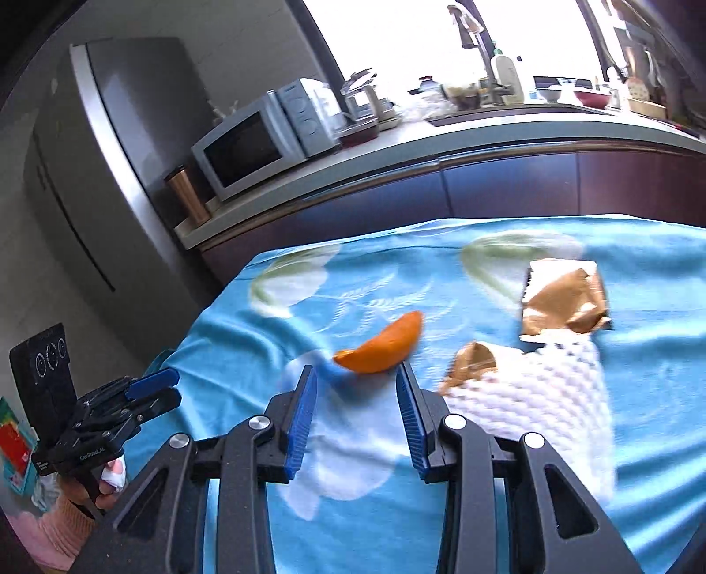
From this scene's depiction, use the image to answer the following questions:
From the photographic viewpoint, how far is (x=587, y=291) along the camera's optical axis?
5.96 inches

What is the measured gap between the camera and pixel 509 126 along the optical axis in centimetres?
38.9

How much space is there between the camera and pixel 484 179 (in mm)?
479

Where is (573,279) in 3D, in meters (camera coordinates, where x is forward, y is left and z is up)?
(0.166, -0.177, 0.021)

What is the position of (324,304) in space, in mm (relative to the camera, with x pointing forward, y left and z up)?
(300, 34, 1)

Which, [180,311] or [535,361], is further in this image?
[180,311]

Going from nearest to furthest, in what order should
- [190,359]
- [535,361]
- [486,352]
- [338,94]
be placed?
[535,361] < [486,352] < [190,359] < [338,94]

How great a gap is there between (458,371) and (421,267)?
0.134m

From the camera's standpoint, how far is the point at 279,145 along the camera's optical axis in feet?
2.061

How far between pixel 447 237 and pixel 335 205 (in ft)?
1.195

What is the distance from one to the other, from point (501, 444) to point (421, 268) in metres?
0.226

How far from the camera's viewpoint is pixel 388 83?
77.0 cm

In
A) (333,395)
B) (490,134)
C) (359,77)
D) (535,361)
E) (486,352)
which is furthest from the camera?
(359,77)

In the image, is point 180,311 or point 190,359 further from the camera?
point 180,311

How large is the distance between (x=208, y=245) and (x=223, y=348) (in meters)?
0.536

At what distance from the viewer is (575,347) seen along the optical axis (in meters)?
0.127

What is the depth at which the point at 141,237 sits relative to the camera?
23.74 inches

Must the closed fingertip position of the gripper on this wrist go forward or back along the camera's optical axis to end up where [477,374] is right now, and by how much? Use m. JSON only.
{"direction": "forward", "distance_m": 0.033}

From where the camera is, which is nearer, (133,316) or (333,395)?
(333,395)

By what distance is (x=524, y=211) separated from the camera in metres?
0.499

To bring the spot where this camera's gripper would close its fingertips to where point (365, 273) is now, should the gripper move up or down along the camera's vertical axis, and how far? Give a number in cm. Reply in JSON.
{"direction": "up", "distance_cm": 7.5}

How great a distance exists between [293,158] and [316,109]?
159mm

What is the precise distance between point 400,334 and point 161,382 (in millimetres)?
218

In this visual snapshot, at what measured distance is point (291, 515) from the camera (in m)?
0.141

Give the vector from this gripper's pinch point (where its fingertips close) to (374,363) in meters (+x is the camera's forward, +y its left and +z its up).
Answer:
(0.069, -0.014, -0.006)

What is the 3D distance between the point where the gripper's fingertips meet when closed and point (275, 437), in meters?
0.060

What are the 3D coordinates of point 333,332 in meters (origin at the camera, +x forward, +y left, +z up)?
(0.261, 0.020, -0.026)
